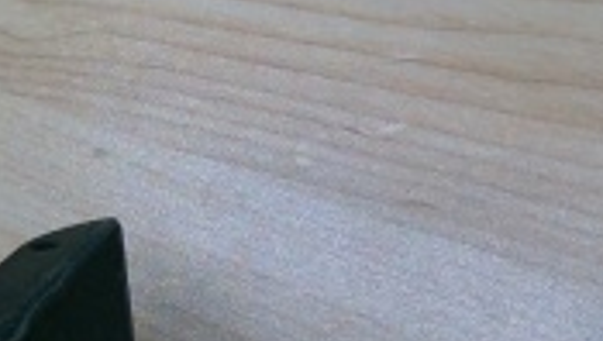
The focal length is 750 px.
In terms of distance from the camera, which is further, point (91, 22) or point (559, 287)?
point (91, 22)

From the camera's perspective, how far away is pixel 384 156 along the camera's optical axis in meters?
0.12

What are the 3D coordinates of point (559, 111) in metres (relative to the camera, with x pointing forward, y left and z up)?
(0.120, -0.042, 0.010)

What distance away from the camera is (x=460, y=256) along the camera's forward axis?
0.353 ft

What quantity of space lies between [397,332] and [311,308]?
0.50 inches

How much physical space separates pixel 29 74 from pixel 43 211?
27mm

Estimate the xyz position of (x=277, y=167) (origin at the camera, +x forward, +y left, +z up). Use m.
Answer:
(0.118, 0.003, 0.000)

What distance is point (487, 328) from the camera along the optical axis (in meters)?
0.10

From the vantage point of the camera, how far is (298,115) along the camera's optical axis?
12.3 cm

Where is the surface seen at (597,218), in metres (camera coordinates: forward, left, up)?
(0.109, -0.045, -0.007)

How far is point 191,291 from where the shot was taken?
0.11 metres

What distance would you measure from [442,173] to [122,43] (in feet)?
0.20

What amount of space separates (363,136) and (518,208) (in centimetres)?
2.7

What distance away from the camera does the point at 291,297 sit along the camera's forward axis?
10.6cm

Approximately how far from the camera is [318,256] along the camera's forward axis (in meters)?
0.11

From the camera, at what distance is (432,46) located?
129 mm

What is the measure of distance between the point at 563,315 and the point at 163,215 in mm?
60

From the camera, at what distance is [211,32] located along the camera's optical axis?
0.439ft

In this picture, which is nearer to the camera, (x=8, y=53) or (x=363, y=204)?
(x=363, y=204)
